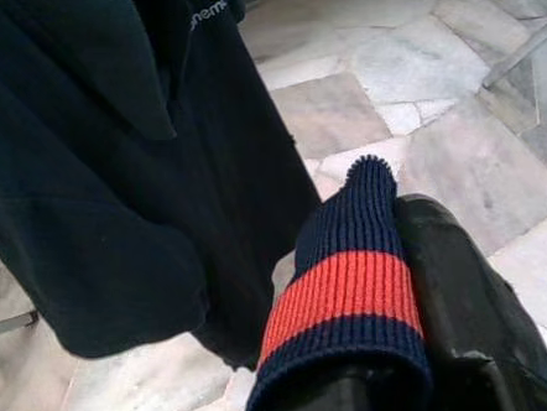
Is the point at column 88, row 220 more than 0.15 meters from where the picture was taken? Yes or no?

Yes.

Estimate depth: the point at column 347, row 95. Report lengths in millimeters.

1164 millimeters.

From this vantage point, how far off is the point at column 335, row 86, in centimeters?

119.4 centimeters.

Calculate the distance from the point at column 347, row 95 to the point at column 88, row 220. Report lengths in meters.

0.933 meters.

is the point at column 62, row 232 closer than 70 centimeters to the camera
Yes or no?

Yes.

